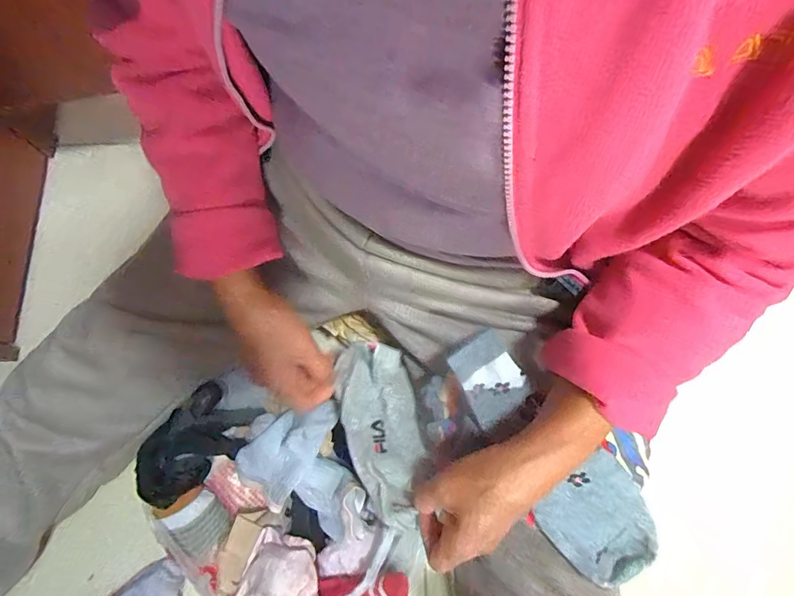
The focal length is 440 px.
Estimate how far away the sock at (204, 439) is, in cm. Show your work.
Opposite edges: (249, 409), (156, 508)
Real size ~ 15.1 cm
Apparent size = sqrt((249 - 156)**2 + (508 - 409)**2) = 136 px
Depth = focal length * real size / apparent size = 440 * 15.1 / 136 = 48.9 cm
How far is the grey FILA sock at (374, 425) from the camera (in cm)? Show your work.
Opposite edges: (364, 343), (402, 530)
Real size ~ 17.7 cm
Apparent size = sqrt((402 - 364)**2 + (530 - 343)**2) = 191 px
Depth = focal length * real size / apparent size = 440 * 17.7 / 191 = 40.8 cm
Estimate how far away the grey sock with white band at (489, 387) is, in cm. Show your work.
Opposite edges: (462, 345), (509, 420)
Real size ~ 7.6 cm
Apparent size = sqrt((509 - 462)**2 + (420 - 345)**2) = 89 px
Depth = focal length * real size / apparent size = 440 * 7.6 / 89 = 37.6 cm
